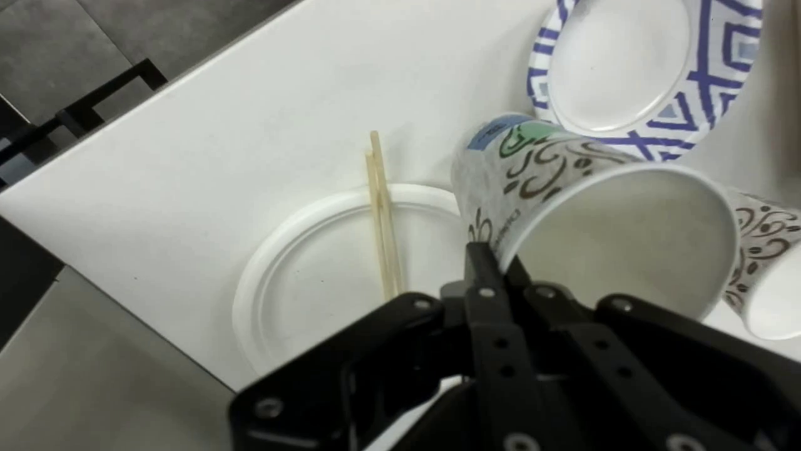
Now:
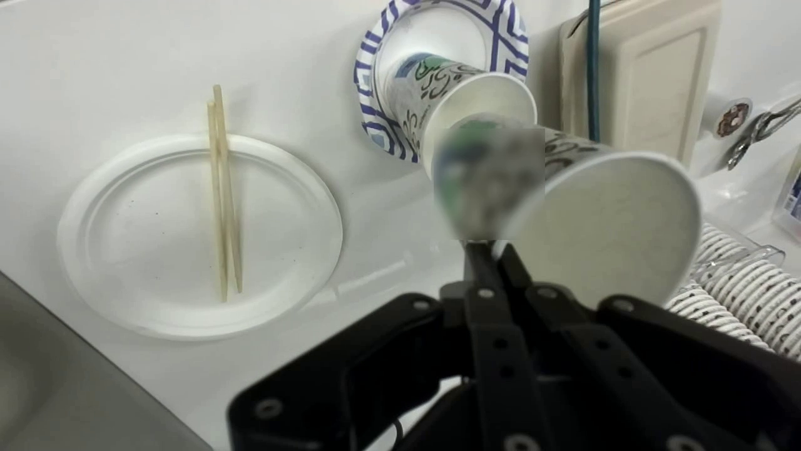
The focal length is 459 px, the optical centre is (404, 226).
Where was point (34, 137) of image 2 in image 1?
[204, 220]
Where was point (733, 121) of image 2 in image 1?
out of view
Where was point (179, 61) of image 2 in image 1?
[331, 114]
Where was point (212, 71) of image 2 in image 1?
[365, 117]
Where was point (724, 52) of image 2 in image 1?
out of view
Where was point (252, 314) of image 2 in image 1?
hidden
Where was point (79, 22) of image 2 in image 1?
[233, 93]
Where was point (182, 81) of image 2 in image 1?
[336, 135]
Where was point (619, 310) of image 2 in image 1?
on the gripper
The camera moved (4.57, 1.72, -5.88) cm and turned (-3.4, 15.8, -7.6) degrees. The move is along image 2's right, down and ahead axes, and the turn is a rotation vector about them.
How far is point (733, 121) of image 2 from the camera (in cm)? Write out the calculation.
In image 1: out of view, so can't triangulate
Depth ≈ 50.5 cm
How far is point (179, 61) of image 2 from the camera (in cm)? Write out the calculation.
In image 1: (331, 114)
Lens distortion: small
Without the rotation = (331, 114) rotated by (3.4, -15.8, 7.6) degrees = (209, 55)
Parallax in x = 209 - 179 = 30 px
Pixels from centre = 209 - 404 = -195 px
Depth = (focal length * move right - pixels from centre * move ahead) / parallax = (459 * 4.57 - (-195) * (-5.88)) / 30 = (2097.63 - 1146.6) / 30 = 951.03 / 30 = 31.7 cm
